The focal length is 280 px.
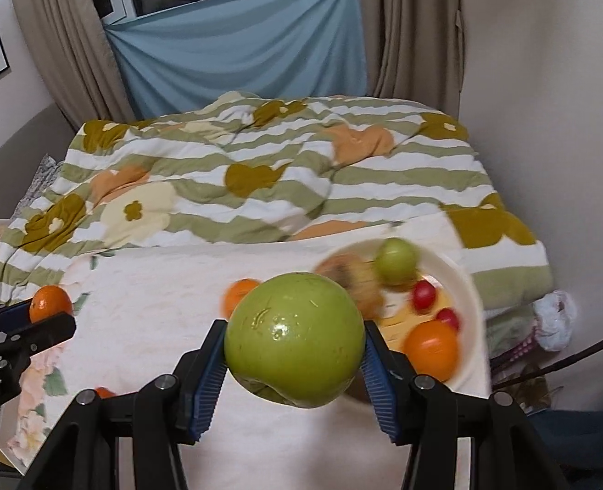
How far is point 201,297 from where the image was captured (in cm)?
33.6

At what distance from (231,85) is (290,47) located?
371mm

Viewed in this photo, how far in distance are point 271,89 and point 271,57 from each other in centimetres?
18.5

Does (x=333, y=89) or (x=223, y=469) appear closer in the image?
(x=223, y=469)

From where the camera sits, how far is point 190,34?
1.055m

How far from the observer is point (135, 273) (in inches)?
14.71

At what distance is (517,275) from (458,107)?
3.322 ft

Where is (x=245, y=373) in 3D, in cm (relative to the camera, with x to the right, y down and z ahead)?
(-2.0, 4.5, 9.0)

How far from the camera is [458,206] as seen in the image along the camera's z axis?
631 mm

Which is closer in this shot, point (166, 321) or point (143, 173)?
point (166, 321)

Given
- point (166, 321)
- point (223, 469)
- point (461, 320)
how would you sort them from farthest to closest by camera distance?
point (166, 321) → point (461, 320) → point (223, 469)

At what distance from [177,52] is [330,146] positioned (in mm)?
1090

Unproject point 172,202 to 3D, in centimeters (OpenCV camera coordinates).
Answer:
(-36.9, -12.6, 74.3)

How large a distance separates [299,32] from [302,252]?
1.272 m

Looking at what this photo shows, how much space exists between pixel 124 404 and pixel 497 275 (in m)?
0.549

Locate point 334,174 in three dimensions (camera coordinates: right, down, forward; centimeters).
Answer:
(9.3, -19.8, 77.5)

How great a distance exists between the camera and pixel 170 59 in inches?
45.14

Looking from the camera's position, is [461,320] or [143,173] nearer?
[461,320]

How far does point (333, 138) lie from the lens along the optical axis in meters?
0.799

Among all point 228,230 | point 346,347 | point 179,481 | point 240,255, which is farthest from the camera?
point 228,230

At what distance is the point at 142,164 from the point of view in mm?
837

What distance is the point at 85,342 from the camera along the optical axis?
0.302 metres

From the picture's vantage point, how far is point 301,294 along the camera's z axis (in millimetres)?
99
